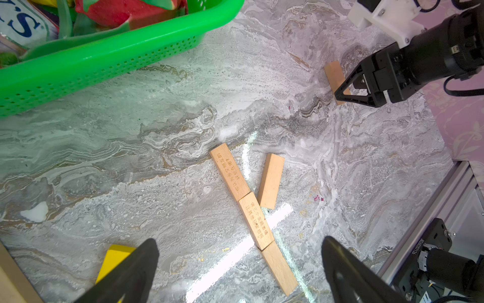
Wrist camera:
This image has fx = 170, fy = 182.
Is the green basket near 105,62 left or right of the gripper, and by how much in centimetres? Approximately 10.0 centimetres left.
how far sideways is the three-block wood stem near 254,220 from the tool tip
Report lengths in centimetres. From here, 2.1 centimetres right.
distance from camera to the green basket near 105,62 in centimetres? Roughly 12.6 centimetres.
